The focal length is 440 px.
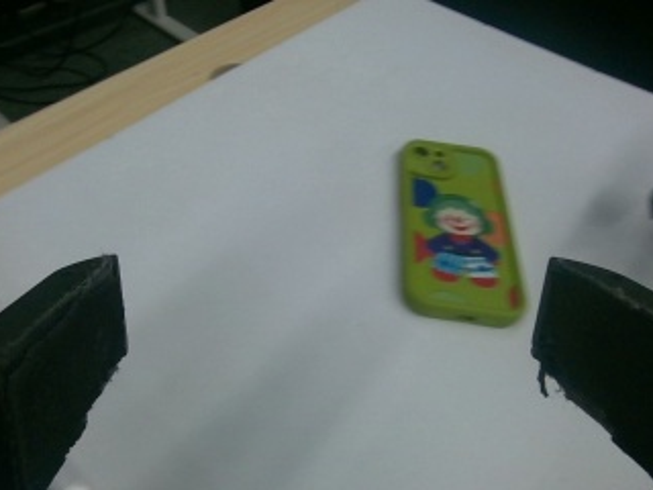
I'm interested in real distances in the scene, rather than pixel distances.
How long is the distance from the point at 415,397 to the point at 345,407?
0.04 meters

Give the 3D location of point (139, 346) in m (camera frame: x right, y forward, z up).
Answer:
(-0.106, 0.243, -0.057)

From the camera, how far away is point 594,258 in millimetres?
321

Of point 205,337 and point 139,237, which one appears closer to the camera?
point 205,337

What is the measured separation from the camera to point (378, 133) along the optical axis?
0.37 metres

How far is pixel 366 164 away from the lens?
0.35 m

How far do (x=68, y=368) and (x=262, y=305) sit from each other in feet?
0.67

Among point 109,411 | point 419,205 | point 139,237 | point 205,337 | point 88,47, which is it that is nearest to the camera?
point 109,411

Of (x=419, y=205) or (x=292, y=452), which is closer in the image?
(x=292, y=452)

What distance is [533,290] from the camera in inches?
11.74

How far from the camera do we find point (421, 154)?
0.35 m

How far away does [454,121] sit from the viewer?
394 millimetres

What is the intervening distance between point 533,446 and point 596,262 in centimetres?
14.4

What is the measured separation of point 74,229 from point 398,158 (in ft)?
0.81

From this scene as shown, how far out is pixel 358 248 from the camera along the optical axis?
302 millimetres

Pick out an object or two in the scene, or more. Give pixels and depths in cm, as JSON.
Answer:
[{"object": "case", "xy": [458, 233], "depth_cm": 30.5}]

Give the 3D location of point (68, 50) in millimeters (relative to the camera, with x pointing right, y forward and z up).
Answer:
(-935, 1523, 707)

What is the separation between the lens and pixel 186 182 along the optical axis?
1.046 ft
